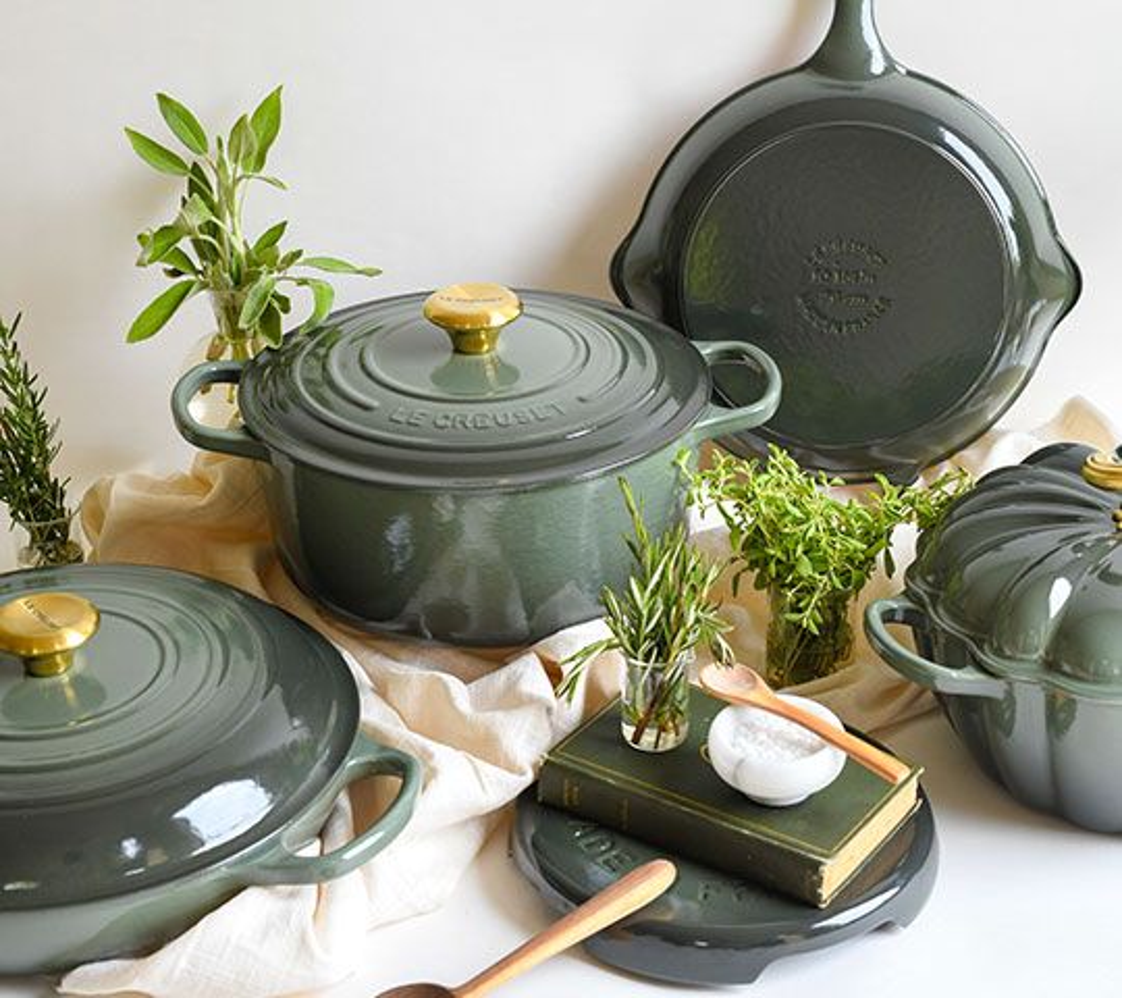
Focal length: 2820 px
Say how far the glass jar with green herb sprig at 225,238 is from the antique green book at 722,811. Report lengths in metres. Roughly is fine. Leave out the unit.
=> 0.5
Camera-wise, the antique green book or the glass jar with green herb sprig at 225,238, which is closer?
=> antique green book
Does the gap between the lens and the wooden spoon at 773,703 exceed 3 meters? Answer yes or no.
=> no
